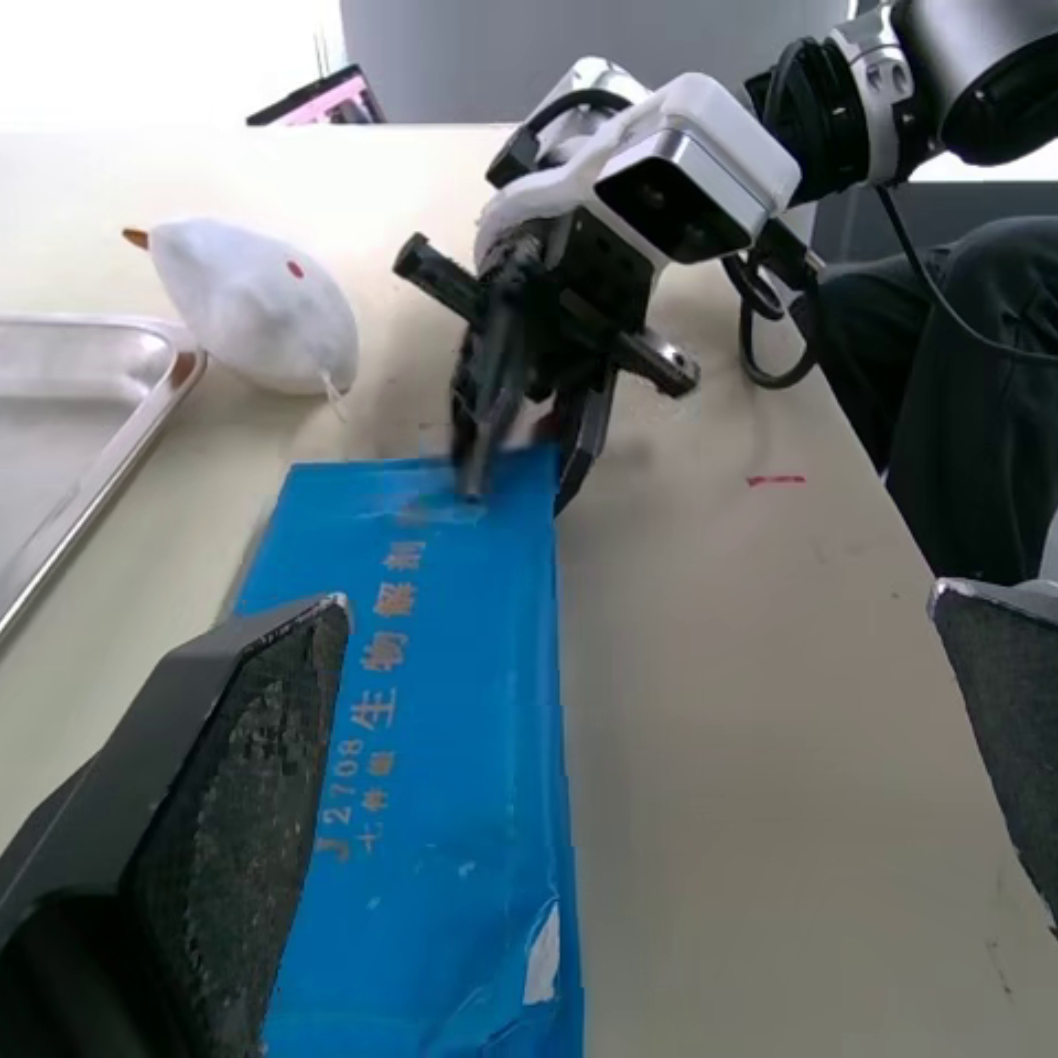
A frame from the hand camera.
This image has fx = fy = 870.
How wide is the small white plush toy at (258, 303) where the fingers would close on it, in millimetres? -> About 46 mm, judging by the image.
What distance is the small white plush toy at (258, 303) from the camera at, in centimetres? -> Roughly 29.4 cm from the viewpoint.
